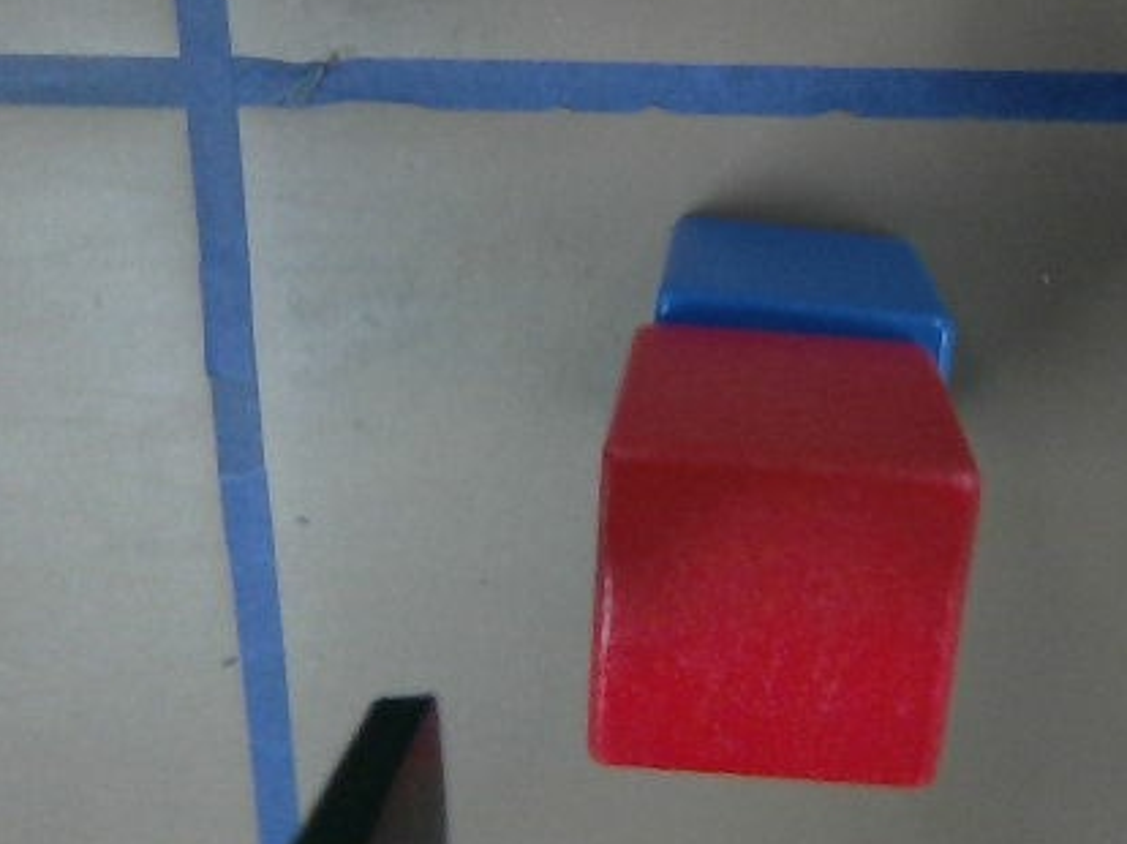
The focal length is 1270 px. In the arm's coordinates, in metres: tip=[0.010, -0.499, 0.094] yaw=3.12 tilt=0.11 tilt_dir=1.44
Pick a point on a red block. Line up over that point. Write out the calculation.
Red block: at (788, 518)
Where the gripper would land: (812, 667)
Gap right in the picture ≈ -0.002 m
Gap up in the picture ≈ 0.022 m
Picture right, in the arm's axes = (cos(yaw), sin(yaw)) = (cos(3.12), sin(3.12)) = (-1.000, 0.022)
Picture up, in the arm's axes = (-sin(yaw), cos(yaw)) = (-0.022, -1.000)
Move = gap right * picture right + gap up * picture up = -0.002 * (-1.000, 0.022) + 0.022 * (-0.022, -1.000) = (0.002, -0.022) m
New position = tip + move = (0.010, -0.499) + (0.002, -0.022) = (0.012, -0.521) m
Distance to move = sqrt(0.002^2 + (-0.022)^2) = 0.022 m
Lined up before moving (within 0.02 m)? 0.022 >= 0.02, so no
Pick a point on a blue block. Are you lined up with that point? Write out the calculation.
Blue block: at (733, 273)
Where the gripper would land: (812, 667)
Gap right in the picture ≈ -0.010 m
Gap up in the picture ≈ 0.041 m
Picture right, in the arm's axes = (cos(yaw), sin(yaw)) = (cos(3.12), sin(3.12)) = (-1.000, 0.022)
Picture up, in the arm's axes = (-sin(yaw), cos(yaw)) = (-0.022, -1.000)
Move = gap right * picture right + gap up * picture up = -0.010 * (-1.000, 0.022) + 0.041 * (-0.022, -1.000) = (0.009, -0.041) m
New position = tip + move = (0.010, -0.499) + (0.009, -0.041) = (0.019, -0.540) m
Distance to move = sqrt(0.009^2 + (-0.041)^2) = 0.042 m
Lined up (within 0.02 m)? 0.042 >= 0.02, so no
